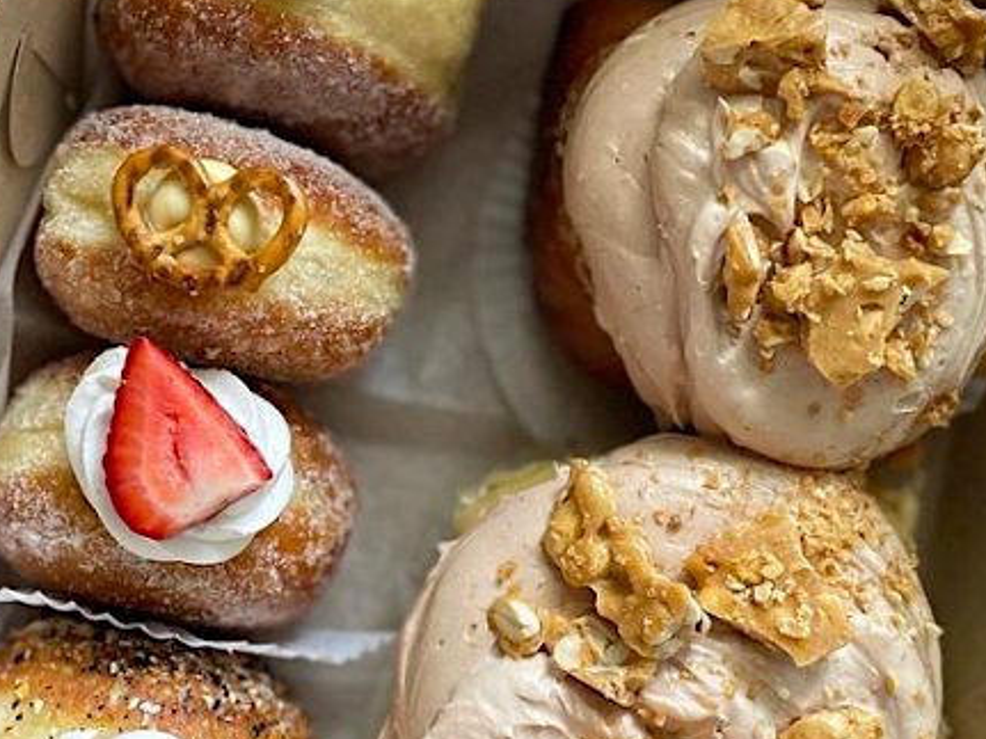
Tell me how long the mini pretzel is, end to end. Measure in m. Roughly is fine. Number only. -> 0.04
Does the strawberry slice fit in 0.023 m of space side to side? True or false? -> False
What's the depth to the strawberry slice, in m? Roughly is fine. Number only. -> 0.44
The strawberry topped doughnut at (165, 490) — depth, in m? Roughly is fine. Number only. -> 0.44
